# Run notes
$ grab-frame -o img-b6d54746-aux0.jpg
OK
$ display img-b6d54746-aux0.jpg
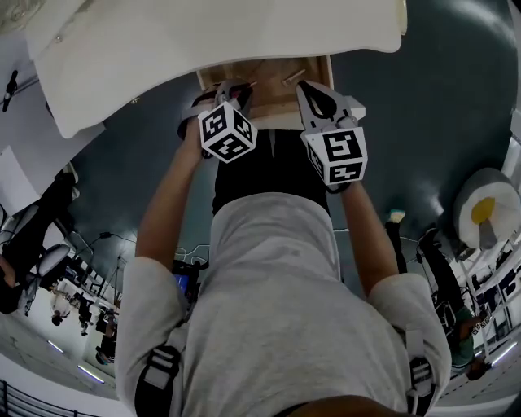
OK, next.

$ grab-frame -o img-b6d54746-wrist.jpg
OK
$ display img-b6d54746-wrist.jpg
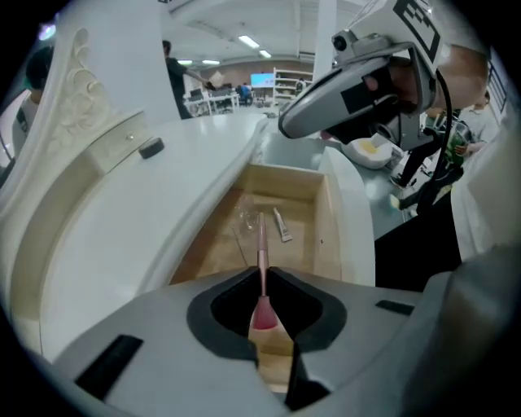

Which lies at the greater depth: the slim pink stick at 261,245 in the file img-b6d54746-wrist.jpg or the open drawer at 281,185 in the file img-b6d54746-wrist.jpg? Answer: the open drawer
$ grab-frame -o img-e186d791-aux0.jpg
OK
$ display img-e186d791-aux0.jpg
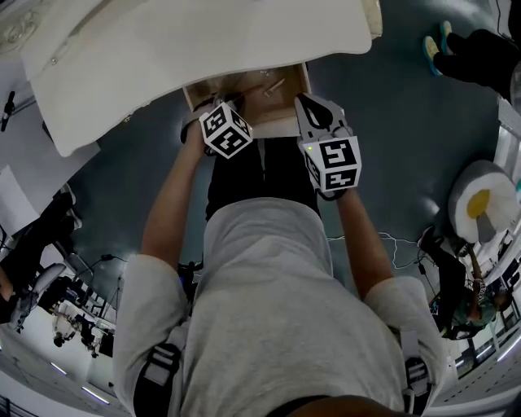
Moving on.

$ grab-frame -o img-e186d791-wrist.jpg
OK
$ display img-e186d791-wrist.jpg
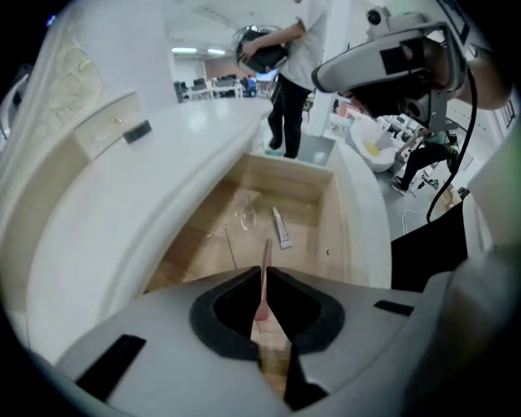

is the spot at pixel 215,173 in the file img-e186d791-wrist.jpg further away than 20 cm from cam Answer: nope
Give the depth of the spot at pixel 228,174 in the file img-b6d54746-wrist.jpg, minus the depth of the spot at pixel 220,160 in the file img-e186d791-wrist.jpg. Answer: 3.4 cm
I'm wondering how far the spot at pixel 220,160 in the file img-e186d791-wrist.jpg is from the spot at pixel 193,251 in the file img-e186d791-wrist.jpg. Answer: 17.0 cm
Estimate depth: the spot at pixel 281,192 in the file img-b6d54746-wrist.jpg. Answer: 27.6 cm
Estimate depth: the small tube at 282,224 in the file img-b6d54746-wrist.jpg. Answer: 23.5 cm
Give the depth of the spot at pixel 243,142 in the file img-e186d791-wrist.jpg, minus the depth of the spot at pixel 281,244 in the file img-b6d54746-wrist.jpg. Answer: -10.1 cm
